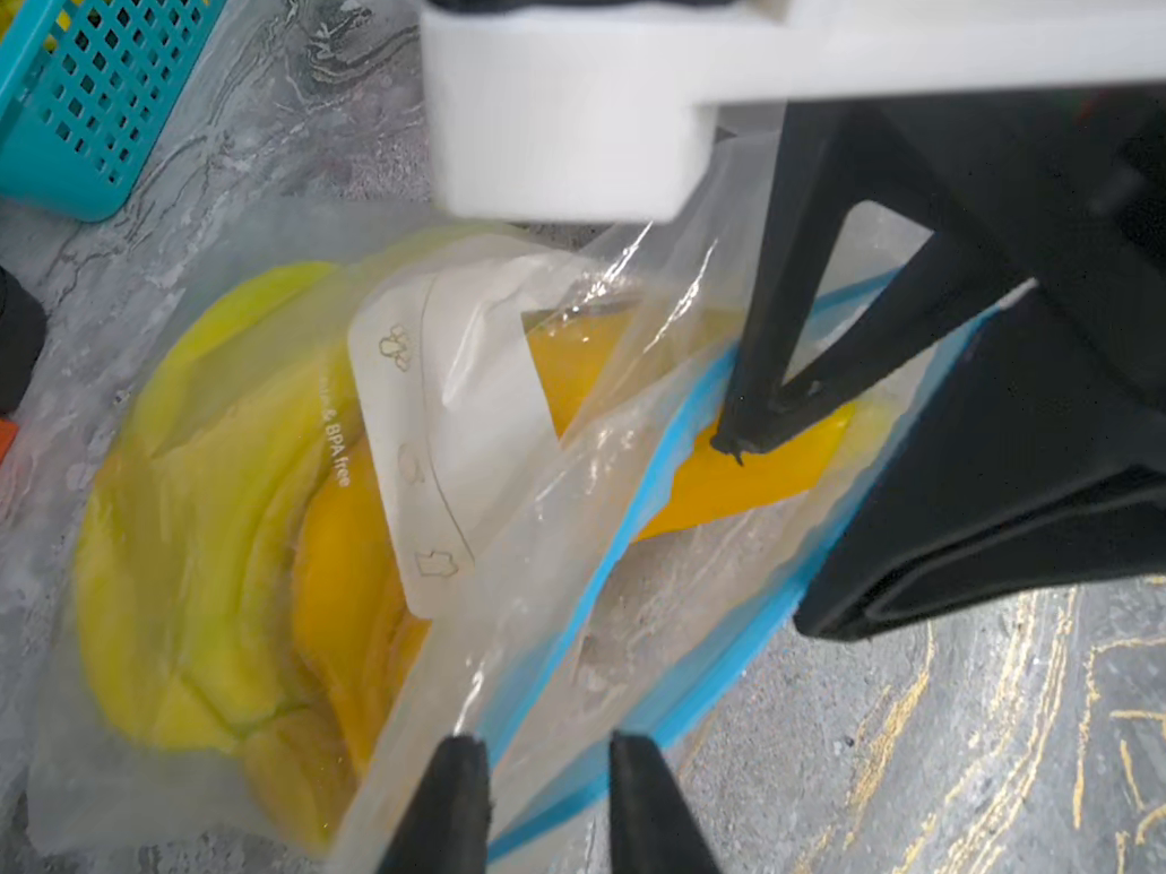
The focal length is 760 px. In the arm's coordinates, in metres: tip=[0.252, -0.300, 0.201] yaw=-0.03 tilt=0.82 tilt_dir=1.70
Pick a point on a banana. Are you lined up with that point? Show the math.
Banana: pixel (209, 534)
Spot straight below the gripper: (639, 684)
Gap right in the picture ≈ -0.123 m
Gap up in the picture ≈ 0.044 m
Picture right, in the arm's axes = (cos(yaw), sin(yaw)) = (cos(-0.03), sin(-0.03)) = (1.000, -0.030)
Picture up, in the arm's axes = (-sin(yaw), cos(yaw)) = (0.030, 1.000)
Move = gap right * picture right + gap up * picture up = -0.123 * (1.000, -0.030) + 0.044 * (0.030, 1.000) = (-0.122, 0.048) m
Target = tip + move = (0.252, -0.300) + (-0.122, 0.048) = (0.130, -0.252) m
Length of the move = sqrt((-0.122)^2 + 0.048^2) = 0.131 m
Lined up (within 0.02 m)? 0.131 >= 0.02, so no
